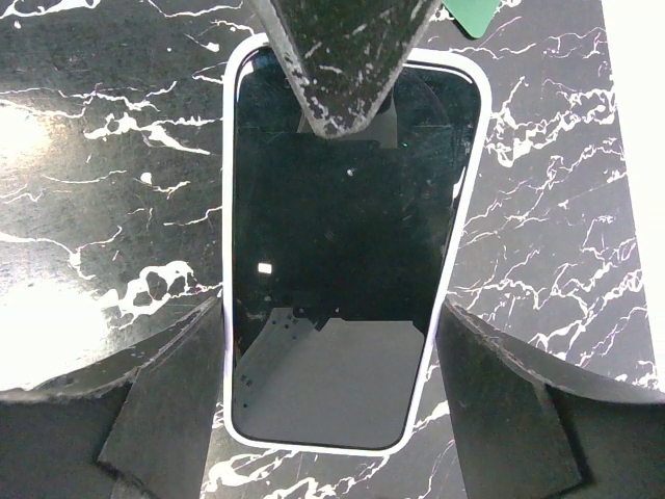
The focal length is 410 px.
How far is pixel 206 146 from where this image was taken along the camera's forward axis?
0.25 metres

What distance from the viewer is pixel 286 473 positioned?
27.7cm

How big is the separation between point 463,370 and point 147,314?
7.39 inches

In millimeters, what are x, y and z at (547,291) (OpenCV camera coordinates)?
(213, 38, 409)

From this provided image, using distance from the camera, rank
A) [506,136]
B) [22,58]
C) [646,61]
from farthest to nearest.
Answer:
[646,61] > [506,136] > [22,58]

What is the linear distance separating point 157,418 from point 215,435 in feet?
0.61

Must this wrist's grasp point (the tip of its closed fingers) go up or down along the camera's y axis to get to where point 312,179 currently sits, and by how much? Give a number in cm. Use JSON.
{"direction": "up", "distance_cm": 4.2}

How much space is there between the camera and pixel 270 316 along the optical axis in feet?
0.46

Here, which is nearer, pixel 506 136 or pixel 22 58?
pixel 22 58

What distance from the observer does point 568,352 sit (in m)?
0.43

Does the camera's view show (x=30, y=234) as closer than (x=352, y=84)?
No

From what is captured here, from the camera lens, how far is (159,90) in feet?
0.76

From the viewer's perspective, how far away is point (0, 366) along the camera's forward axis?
0.661ft

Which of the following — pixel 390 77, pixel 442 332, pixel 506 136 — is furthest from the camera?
pixel 506 136

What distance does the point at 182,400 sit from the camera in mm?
100

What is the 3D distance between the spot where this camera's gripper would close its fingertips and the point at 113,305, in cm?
14.4

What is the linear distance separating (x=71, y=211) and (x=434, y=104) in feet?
0.65

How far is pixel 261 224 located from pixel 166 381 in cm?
5.4

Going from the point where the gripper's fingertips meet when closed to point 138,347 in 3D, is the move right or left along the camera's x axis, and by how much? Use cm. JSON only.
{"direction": "left", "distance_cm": 4.6}

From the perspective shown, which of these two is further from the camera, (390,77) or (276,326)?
(276,326)

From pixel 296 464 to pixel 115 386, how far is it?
240 millimetres

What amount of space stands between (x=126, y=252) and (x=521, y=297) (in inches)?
13.37

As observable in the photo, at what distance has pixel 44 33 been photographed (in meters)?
0.21

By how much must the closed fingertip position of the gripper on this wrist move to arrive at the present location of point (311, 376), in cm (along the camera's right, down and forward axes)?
(-0.8, 2.6, 0.0)

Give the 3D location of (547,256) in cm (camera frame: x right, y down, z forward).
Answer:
(21.2, 0.2, 40.7)

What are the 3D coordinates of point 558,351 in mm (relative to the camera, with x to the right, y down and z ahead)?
(231, 102, 421)

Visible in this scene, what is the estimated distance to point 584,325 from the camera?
442mm
